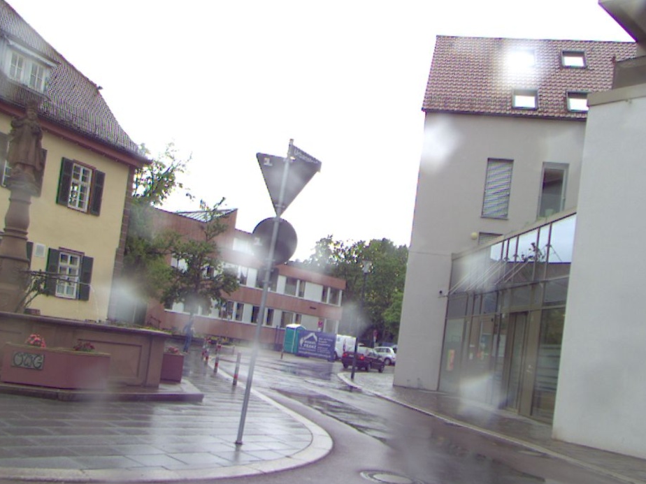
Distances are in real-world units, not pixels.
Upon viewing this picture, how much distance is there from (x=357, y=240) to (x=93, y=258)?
56348 millimetres

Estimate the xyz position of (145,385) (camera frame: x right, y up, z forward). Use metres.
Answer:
(-3.05, -2.36, 11.49)

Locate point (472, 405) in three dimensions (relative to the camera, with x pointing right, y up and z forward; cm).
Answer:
(454, -482, 2097)

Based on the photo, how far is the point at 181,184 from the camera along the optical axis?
126 feet

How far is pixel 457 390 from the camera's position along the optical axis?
2736cm

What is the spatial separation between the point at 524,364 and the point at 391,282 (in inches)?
2186

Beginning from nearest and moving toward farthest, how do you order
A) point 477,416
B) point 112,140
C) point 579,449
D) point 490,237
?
point 579,449 < point 477,416 < point 112,140 < point 490,237

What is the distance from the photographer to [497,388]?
21.3 metres

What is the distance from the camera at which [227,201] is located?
146 ft

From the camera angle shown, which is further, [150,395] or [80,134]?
[80,134]

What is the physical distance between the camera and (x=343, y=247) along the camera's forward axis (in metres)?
79.7

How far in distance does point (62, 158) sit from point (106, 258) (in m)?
3.92

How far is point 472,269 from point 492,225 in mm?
3199

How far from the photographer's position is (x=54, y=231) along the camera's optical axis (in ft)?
77.1

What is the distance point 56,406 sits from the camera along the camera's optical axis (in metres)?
8.59

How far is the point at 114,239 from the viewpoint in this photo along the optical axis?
25923 millimetres

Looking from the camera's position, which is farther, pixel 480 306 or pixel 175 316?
pixel 175 316

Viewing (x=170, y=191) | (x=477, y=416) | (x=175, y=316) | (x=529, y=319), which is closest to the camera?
(x=477, y=416)

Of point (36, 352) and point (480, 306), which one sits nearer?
point (36, 352)

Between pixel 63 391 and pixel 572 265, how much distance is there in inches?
432

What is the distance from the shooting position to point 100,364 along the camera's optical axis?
9830mm

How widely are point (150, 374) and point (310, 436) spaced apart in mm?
3430

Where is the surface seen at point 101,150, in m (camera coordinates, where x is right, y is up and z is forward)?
(-8.00, 3.17, 24.94)
